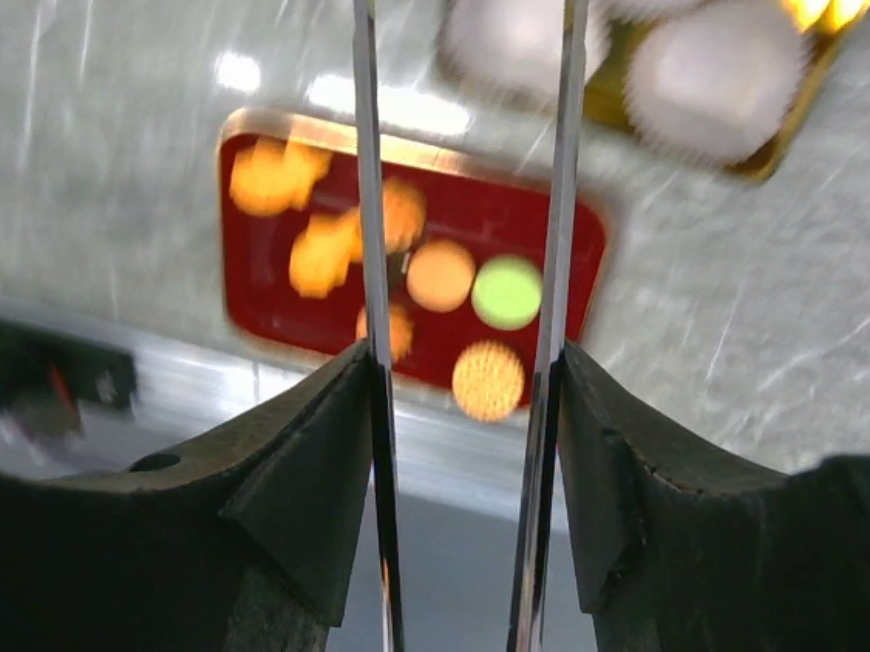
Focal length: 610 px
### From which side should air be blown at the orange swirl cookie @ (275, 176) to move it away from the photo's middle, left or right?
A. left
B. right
B.

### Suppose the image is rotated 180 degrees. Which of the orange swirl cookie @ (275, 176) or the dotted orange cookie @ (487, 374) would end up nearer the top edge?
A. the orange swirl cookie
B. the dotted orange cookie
B.

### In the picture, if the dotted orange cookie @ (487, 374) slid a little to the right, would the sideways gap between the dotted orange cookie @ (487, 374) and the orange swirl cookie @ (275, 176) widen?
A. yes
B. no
A.

